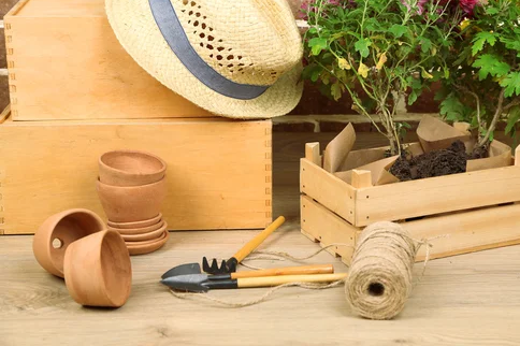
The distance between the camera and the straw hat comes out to 1.63 metres.
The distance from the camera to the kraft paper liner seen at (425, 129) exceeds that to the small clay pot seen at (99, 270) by 0.28 metres.
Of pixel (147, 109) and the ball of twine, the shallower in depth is the ball of twine.
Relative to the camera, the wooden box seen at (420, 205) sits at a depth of 1.58 metres.
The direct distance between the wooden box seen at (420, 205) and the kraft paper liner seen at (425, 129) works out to 0.16 metres.
